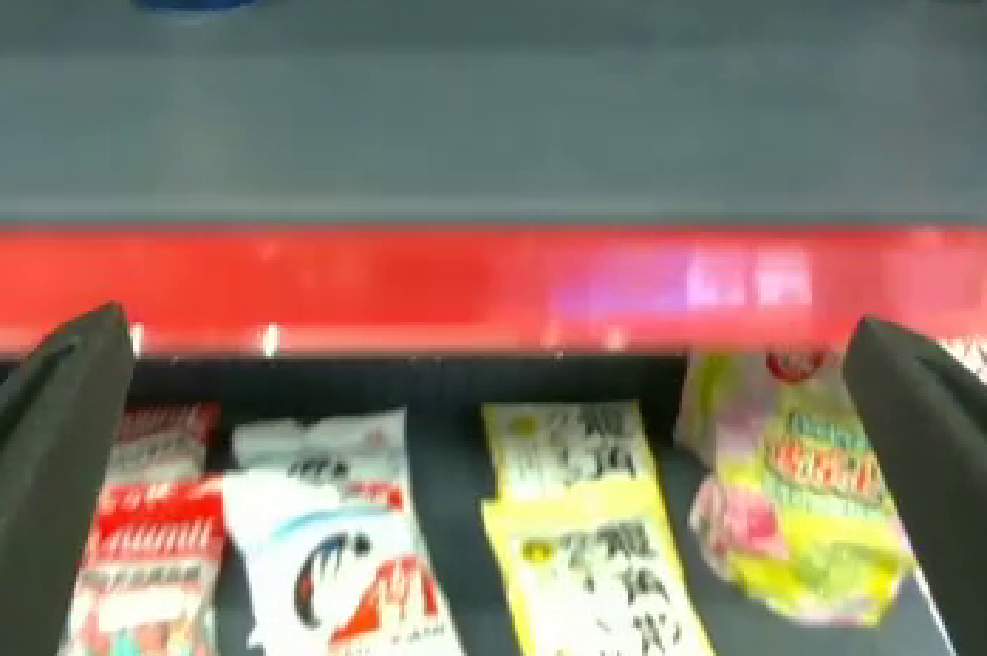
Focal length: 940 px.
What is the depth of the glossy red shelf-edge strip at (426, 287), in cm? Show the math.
True size ≈ 3.4 cm
Edge pixels: (426, 230), (427, 349)
Size in pixels = √((427 − 426)² + (349 − 230)²) = 119 px
Depth = focal length × true size ÷ size in pixels = 940 × 3.4 ÷ 119 = 26.9 cm
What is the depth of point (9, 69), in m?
0.32
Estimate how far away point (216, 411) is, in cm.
63.9
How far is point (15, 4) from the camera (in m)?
0.36
